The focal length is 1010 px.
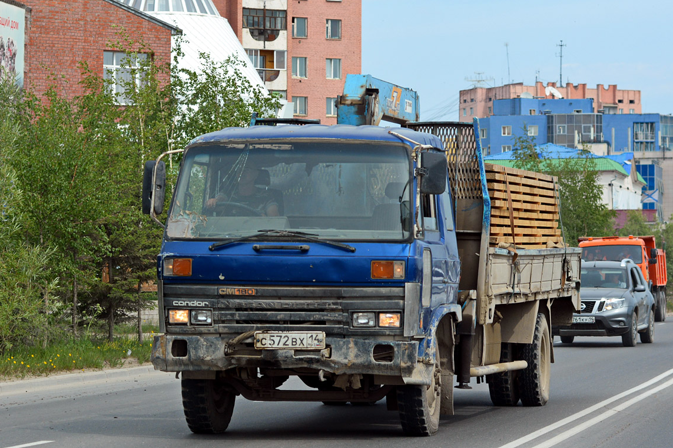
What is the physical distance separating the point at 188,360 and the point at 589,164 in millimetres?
41218

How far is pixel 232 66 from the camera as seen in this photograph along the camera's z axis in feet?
83.9

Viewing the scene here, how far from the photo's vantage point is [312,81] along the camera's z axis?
66.8 meters

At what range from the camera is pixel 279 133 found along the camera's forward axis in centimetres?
892

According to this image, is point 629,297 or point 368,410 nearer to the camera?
point 368,410

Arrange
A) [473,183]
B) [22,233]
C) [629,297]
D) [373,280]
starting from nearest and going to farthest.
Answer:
[373,280], [473,183], [22,233], [629,297]

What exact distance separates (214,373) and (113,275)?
1046 cm

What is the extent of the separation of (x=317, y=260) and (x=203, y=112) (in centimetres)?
1640

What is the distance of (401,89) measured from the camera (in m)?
13.2

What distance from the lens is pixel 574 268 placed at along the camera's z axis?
45.7 ft

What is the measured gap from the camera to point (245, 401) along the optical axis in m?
12.6

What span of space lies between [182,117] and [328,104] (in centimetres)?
4291

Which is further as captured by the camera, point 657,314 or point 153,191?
point 657,314

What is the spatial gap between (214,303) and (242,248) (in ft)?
1.69

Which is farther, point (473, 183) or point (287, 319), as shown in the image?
point (473, 183)

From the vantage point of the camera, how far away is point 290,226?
27.4ft

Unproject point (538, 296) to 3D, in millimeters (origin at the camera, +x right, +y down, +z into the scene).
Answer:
(2423, 865, 12082)

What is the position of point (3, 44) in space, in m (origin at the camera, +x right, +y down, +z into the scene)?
(-12.41, -6.70, 37.42)

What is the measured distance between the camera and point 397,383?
8298 millimetres

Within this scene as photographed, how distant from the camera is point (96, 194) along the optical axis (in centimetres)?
1653

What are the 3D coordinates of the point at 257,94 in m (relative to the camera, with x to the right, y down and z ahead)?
(-1.94, -3.16, 24.60)

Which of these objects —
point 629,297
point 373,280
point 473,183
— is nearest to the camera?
point 373,280

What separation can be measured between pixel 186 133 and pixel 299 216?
15.8 meters
